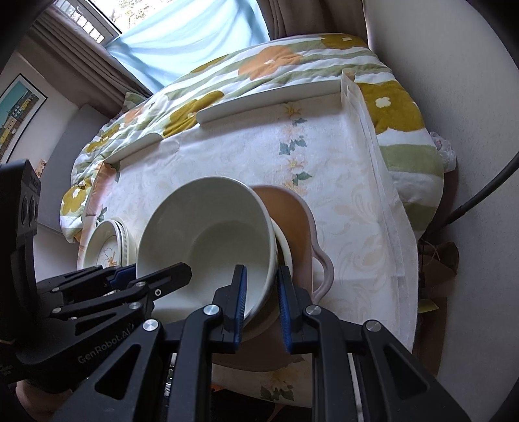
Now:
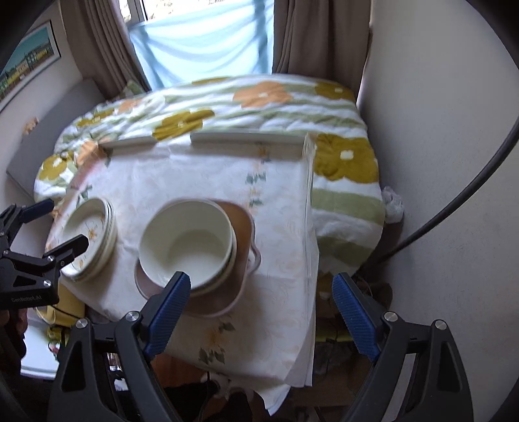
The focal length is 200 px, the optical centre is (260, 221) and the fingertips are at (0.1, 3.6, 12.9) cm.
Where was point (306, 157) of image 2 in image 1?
[350, 104]
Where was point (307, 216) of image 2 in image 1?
[383, 180]
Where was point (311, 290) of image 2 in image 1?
[407, 293]
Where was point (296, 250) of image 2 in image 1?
[372, 234]
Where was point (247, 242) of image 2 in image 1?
[304, 235]
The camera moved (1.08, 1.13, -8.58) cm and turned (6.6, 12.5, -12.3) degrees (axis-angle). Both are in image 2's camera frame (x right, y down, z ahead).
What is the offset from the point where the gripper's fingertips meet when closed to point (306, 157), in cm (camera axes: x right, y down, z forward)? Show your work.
Match in image 1: (350, 104)
Lens distortion: too large to triangulate
Depth by eye: about 30.8 cm
Right of the camera: about 7.5 cm
Down from the camera: about -10.3 cm
Offset = (right, down, depth) - fingertips = (7.5, -10.3, 30.8) - (0.1, 3.6, 12.9) = (7.4, -13.9, 17.9) cm
Between the fingers? no
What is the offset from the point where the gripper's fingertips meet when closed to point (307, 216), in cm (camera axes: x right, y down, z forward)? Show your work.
Match in image 1: (383, 180)
Lens distortion: too large to triangulate
Depth by eye: about 23.8 cm
Right of the camera: about 5.8 cm
Down from the camera: about -0.6 cm
Offset = (right, down, depth) - fingertips = (5.8, -0.6, 23.8) - (0.1, 3.6, 12.9) = (5.7, -4.2, 10.9) cm
Between the fingers? no
